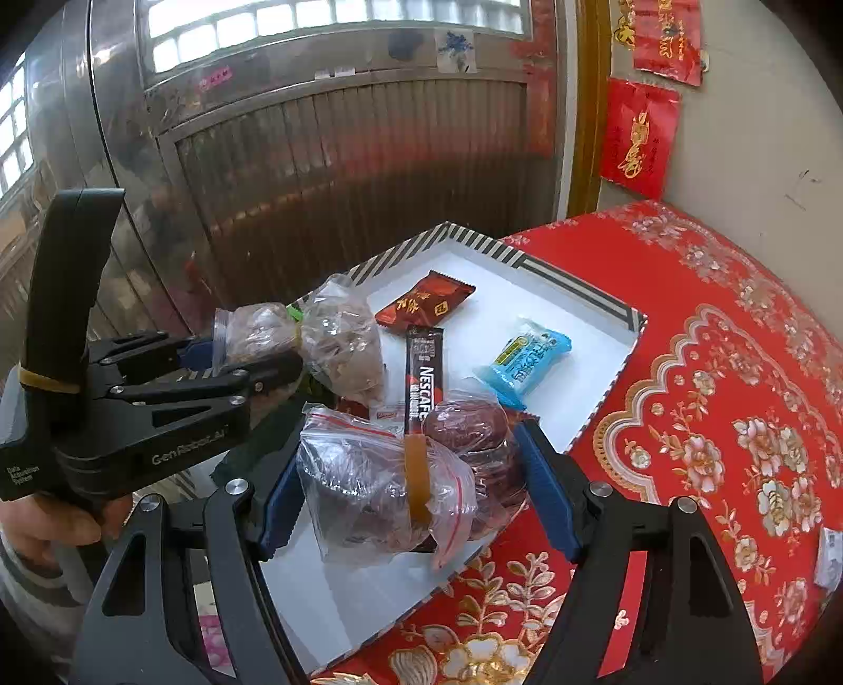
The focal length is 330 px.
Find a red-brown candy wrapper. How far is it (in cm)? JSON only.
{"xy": [437, 293], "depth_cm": 26.2}
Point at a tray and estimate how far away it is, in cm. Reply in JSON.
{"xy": [332, 607], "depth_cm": 12.9}
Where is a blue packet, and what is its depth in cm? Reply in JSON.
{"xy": [537, 348], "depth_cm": 21.3}
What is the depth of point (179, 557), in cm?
5.3
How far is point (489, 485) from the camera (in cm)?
9.7
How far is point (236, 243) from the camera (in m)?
0.409
